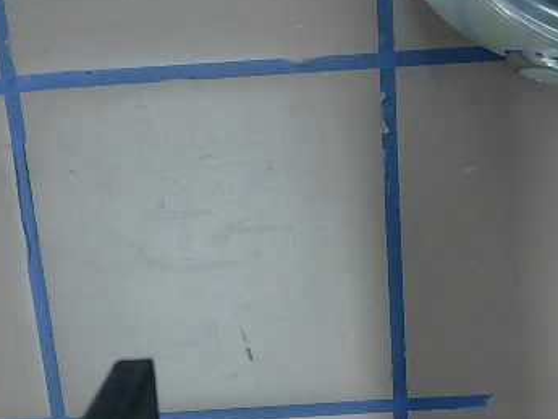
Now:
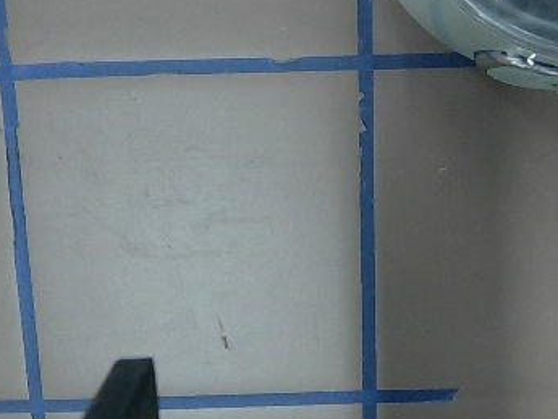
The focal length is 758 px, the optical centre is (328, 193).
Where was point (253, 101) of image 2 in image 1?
[269, 105]
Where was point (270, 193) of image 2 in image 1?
[291, 200]
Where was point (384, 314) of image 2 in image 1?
[413, 321]
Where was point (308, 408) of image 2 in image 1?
[337, 418]
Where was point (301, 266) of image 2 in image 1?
[325, 274]
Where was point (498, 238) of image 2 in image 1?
[531, 239]
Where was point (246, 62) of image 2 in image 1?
[261, 64]
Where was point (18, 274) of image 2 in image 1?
[33, 291]
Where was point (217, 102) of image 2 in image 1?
[232, 108]
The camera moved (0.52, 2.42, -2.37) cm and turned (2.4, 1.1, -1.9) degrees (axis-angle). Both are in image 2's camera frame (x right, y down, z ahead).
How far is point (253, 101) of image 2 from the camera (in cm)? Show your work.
Same point in image 1: (269, 105)
Lens distortion: small
Without the rotation = (269, 105) rotated by (-2.4, -1.1, 1.9) degrees = (257, 135)
Shift in y = 135 − 101 = 34 px
Pixels from centre = 135 − 193 = -58 px
Depth = (focal length × move down − pixels from centre × move ahead) ÷ shift = (758 × 2.42 − (-58) × (-2.37)) ÷ 34 = (1834.36 − 137.46) ÷ 34 = 1696.9 ÷ 34 = 49.9 cm
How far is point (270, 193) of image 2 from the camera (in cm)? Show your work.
Same point in image 1: (291, 200)
Lens distortion: small
Without the rotation = (291, 200) rotated by (-2.4, -1.1, 1.9) degrees = (276, 230)
Shift in y = 230 − 193 = 37 px
Pixels from centre = 230 − 193 = 37 px
Depth = (focal length × move down − pixels from centre × move ahead) ÷ shift = (758 × 2.42 − 37 × (-2.37)) ÷ 37 = (1834.36 − (-87.69)) ÷ 37 = 1922.05 ÷ 37 = 51.9 cm
